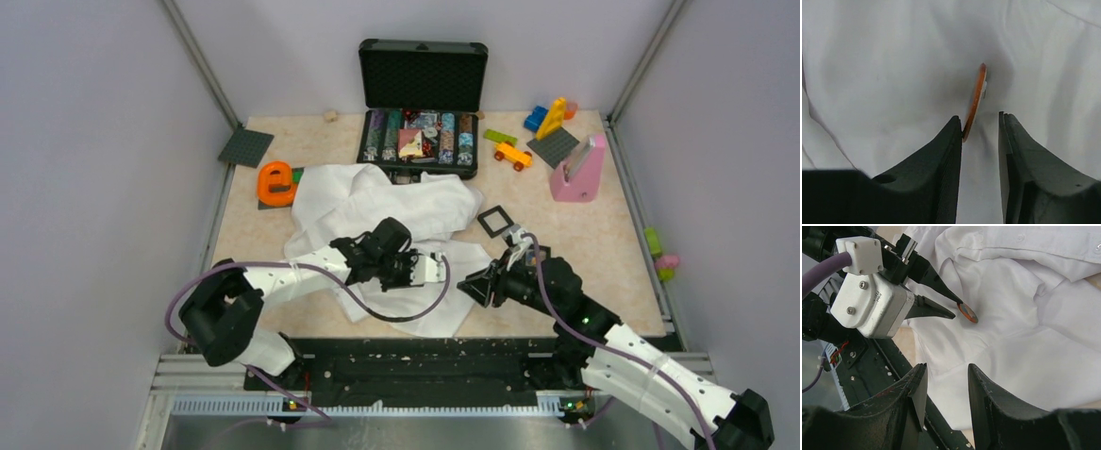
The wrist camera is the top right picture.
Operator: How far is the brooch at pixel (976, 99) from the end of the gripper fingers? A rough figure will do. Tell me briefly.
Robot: approx 3 cm
